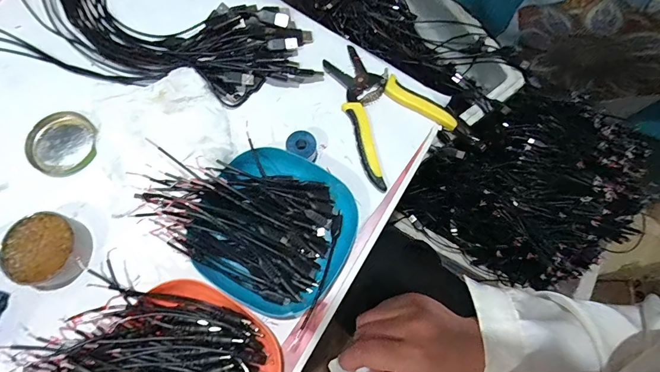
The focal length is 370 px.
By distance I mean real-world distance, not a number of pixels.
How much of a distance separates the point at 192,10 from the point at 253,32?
8.1 centimetres

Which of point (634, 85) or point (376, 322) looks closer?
point (376, 322)

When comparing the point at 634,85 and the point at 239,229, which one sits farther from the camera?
the point at 634,85

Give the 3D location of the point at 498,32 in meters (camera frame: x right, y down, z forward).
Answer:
(0.357, -0.323, 0.775)

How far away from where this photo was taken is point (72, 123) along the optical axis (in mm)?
380

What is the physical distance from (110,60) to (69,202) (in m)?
0.16

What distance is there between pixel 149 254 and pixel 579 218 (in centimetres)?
64.5

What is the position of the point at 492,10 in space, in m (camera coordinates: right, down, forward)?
(0.329, -0.354, 0.739)

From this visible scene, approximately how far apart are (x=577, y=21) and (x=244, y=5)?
1.836ft

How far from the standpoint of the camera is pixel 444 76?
63.8 centimetres

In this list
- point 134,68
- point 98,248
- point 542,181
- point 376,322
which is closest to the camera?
point 376,322

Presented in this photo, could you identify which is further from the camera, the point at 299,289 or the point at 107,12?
the point at 107,12

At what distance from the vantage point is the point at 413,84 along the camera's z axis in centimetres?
40.7

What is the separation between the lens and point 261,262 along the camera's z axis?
0.33m

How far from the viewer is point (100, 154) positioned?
0.37 m

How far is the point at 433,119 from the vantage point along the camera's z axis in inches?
15.65

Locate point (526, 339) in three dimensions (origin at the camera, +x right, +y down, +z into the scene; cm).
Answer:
(17.4, 13.5, 32.5)

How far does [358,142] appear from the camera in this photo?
387 millimetres

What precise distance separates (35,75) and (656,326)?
2.160 feet

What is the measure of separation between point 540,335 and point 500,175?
39.1 centimetres

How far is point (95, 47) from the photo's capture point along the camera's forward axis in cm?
41.0

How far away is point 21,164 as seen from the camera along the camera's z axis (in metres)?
0.37

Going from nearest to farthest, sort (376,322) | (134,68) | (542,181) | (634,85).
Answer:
(376,322)
(134,68)
(542,181)
(634,85)
